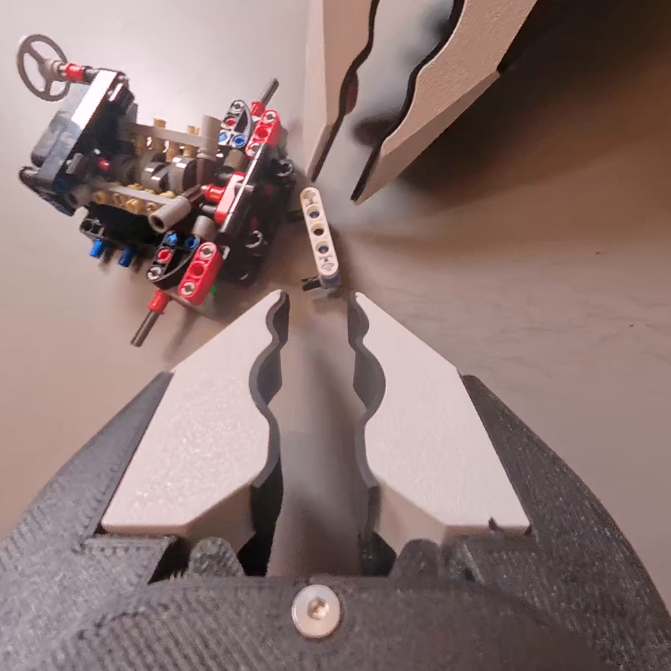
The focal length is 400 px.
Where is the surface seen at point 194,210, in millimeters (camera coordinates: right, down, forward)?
(-57, -50, 159)

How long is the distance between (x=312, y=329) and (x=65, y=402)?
0.360 ft

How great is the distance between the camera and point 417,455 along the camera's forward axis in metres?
0.08

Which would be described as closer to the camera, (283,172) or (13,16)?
(283,172)

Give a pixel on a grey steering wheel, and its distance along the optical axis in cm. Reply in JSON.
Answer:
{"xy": [40, 65], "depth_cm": 15.6}

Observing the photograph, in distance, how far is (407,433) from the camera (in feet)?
0.26

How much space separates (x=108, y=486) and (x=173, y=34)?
0.25 metres

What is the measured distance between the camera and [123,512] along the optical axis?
0.209ft

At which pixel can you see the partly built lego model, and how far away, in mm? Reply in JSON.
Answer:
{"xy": [171, 186], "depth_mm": 160}

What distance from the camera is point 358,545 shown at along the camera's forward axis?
0.14 metres

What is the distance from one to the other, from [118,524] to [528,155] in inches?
7.88

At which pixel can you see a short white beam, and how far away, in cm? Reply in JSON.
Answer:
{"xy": [320, 233], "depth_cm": 16.4}

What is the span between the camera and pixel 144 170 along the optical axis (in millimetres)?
157

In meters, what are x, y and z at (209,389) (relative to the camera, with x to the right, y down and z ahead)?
(-0.028, 0.012, 0.089)

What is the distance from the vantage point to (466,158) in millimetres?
184

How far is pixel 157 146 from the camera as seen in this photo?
0.539 feet

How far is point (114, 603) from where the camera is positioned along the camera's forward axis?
0.167 feet

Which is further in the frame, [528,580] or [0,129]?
[0,129]

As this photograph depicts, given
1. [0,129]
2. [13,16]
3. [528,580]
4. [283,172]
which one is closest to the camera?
[528,580]

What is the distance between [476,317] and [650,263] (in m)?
0.07
